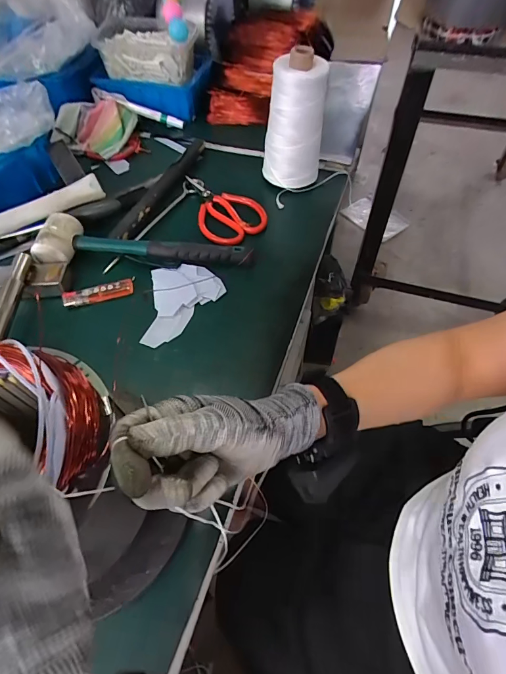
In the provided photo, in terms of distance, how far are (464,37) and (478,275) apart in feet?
2.579

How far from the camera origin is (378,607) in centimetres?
37.4

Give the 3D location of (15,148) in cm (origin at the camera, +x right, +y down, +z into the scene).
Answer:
(-31.9, -25.3, 50.2)

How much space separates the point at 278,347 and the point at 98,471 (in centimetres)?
25.5

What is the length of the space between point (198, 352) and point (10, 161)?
37.7cm

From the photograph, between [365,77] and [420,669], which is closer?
[420,669]

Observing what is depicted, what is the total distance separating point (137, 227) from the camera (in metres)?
0.544

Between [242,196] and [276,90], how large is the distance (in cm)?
14.1

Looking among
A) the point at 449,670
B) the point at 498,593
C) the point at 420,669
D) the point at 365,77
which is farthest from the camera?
the point at 365,77

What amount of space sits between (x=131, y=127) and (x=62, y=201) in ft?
0.683

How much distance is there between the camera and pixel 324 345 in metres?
1.213

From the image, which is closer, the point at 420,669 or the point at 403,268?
the point at 420,669

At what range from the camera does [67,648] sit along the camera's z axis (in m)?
0.136

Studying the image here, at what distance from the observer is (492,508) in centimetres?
23.4

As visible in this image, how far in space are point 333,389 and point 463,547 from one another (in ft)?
0.443

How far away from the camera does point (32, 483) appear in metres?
0.151

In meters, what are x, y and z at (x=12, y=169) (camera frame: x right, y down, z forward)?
(-0.334, -0.233, 0.521)

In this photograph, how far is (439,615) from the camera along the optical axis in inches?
10.95

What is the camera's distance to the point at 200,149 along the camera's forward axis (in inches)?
25.25

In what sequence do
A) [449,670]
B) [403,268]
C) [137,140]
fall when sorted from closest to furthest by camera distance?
[449,670]
[137,140]
[403,268]

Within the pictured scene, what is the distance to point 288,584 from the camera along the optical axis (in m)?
0.501

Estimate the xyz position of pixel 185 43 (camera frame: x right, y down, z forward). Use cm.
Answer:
(-10.9, -47.4, 60.4)

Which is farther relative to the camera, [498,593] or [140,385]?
[140,385]
